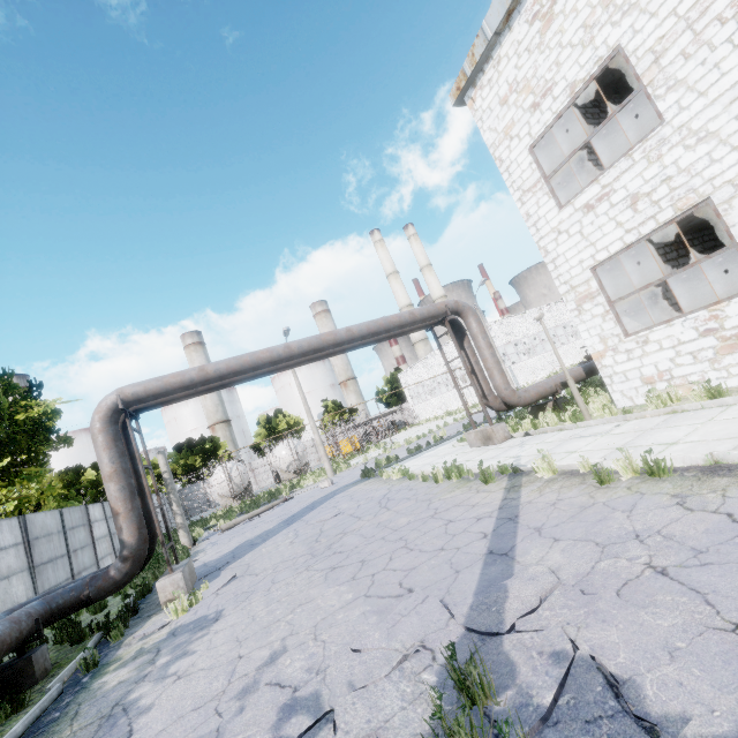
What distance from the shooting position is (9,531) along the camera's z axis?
12.4 meters

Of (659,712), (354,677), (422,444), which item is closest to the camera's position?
(659,712)

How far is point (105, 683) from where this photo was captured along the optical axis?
217 inches

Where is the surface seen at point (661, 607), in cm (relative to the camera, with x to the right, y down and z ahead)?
(223, 182, 282)

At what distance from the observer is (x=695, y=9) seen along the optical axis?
6996mm

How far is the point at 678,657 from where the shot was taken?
2.33m

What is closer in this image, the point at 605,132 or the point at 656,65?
the point at 656,65

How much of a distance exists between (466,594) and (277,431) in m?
52.7

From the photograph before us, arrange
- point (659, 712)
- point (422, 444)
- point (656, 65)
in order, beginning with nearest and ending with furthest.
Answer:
point (659, 712), point (656, 65), point (422, 444)

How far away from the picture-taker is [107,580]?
819 centimetres

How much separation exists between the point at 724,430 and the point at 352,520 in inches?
307

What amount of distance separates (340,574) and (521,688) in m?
4.12

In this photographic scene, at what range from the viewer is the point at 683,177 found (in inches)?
309

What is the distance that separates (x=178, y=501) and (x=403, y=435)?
2757 centimetres

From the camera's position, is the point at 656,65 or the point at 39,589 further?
the point at 39,589

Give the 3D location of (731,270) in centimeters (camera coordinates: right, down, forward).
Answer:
(1385, -377, 1409)

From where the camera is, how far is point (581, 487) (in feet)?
19.1

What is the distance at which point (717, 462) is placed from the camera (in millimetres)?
4805

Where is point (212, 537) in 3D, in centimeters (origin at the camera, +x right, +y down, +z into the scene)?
(-743, 803, 1755)

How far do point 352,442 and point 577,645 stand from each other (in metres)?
31.9

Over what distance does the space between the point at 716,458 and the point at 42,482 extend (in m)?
21.6

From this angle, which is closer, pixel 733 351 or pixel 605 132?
pixel 733 351

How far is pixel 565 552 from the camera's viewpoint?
411cm
